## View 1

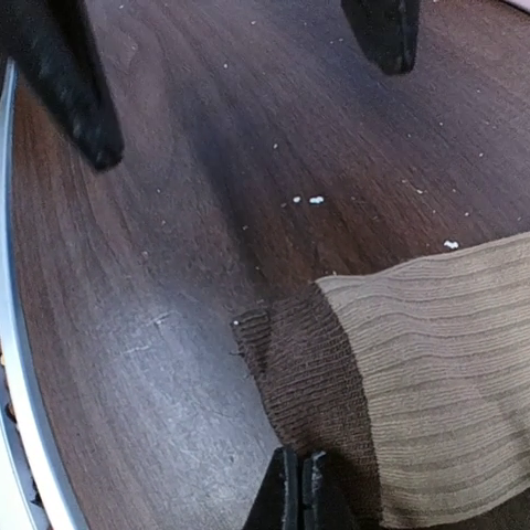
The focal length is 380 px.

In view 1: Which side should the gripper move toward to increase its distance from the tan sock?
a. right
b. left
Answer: b. left
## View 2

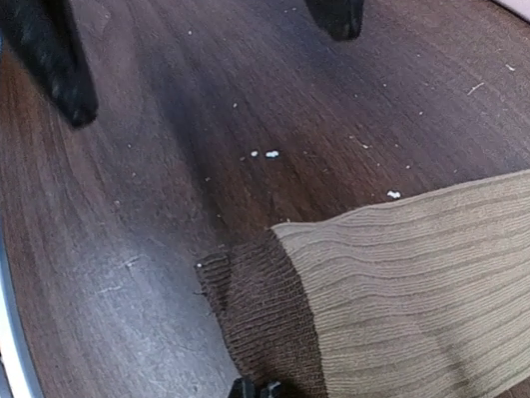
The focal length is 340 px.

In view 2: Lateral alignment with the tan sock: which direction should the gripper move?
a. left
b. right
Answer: b. right
